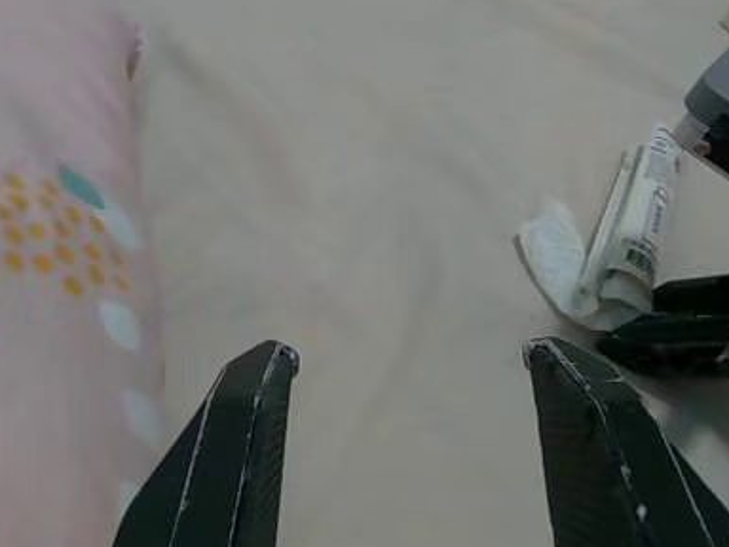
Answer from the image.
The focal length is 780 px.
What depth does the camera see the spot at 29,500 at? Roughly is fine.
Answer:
Around 7 in.
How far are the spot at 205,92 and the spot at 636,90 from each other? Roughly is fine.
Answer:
Around 11 in.
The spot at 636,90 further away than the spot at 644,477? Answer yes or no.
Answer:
Yes.
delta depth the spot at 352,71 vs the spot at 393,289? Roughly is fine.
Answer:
Around 6 in.
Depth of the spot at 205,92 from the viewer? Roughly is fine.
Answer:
Around 20 in.
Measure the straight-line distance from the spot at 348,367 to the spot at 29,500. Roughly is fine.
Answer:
Around 7 in.
